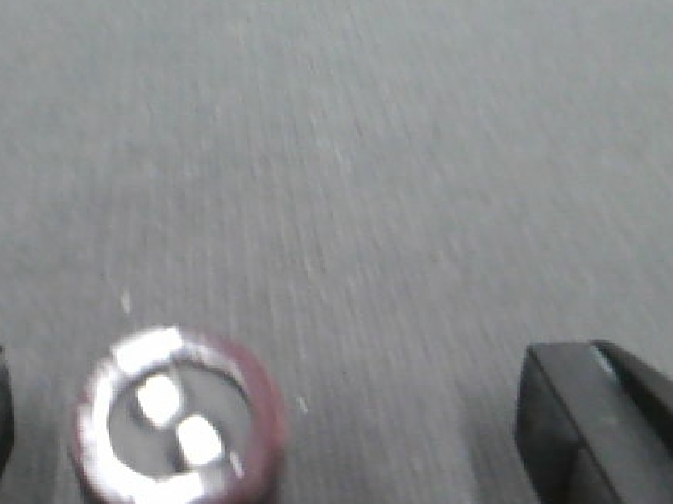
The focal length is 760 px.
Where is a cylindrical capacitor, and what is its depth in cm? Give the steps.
Position in the image: (178, 441)
Opposite edges: (72, 453), (282, 453)
Size in the image = 282 - 72 = 210 px
Real size ≈ 2.6 cm
Distance from the camera = focal length · real size / size in the image = 760 · 2.6 / 210 = 9.4 cm
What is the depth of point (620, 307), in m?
0.179
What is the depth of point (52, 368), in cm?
15.1
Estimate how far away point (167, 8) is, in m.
0.278
